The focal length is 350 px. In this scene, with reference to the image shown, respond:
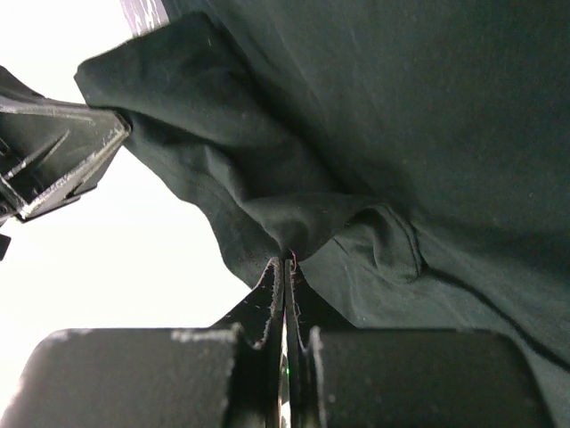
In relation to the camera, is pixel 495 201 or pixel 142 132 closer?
pixel 495 201

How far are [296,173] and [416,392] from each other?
0.506 feet

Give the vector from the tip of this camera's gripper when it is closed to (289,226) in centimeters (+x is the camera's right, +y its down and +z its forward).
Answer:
(0.2, -1.5, 1.2)

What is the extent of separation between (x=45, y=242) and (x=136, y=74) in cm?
51.3

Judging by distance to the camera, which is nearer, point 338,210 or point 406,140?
point 406,140

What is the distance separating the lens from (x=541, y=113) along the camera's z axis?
0.282ft

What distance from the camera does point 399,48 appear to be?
0.108 m

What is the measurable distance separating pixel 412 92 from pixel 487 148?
0.097 feet

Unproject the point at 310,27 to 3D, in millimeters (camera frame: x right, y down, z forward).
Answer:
(9, -76, 138)

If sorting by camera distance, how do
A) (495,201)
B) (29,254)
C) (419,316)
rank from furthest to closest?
(29,254) → (419,316) → (495,201)

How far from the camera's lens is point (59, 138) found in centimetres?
20.0

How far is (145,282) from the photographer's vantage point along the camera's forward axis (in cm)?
70.4

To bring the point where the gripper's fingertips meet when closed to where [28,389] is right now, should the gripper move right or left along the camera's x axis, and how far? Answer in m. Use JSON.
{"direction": "left", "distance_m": 0.021}

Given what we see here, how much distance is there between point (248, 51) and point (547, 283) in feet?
0.570

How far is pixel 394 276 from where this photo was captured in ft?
0.539

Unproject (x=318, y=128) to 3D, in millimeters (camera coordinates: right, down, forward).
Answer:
(15, -44, 172)

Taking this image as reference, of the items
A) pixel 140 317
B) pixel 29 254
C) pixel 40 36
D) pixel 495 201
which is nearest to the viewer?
pixel 495 201

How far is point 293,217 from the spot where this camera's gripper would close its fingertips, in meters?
0.024

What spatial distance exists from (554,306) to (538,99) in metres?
0.064

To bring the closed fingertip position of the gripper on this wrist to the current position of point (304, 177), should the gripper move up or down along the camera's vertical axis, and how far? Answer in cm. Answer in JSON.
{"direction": "up", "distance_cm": 4.0}

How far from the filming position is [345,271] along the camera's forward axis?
223 millimetres

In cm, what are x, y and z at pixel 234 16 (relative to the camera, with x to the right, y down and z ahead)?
(-2.9, -10.9, 18.8)

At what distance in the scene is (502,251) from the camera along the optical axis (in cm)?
11.3

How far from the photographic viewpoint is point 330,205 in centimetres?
15.4

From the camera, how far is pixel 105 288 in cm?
66.4

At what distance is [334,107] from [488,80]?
0.070m
